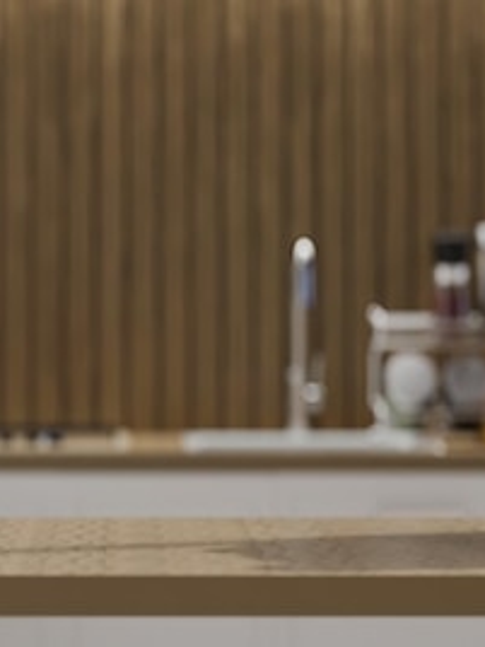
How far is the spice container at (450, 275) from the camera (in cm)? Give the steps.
Edges: (452, 231), (452, 318)
Actual size ≈ 17.1 cm
Apparent size = 318 - 231 = 87 px
Focal length ≈ 2170 px
Distance = focal length * actual size / apparent size = 2170 * 17.1 / 87 = 426.5 cm
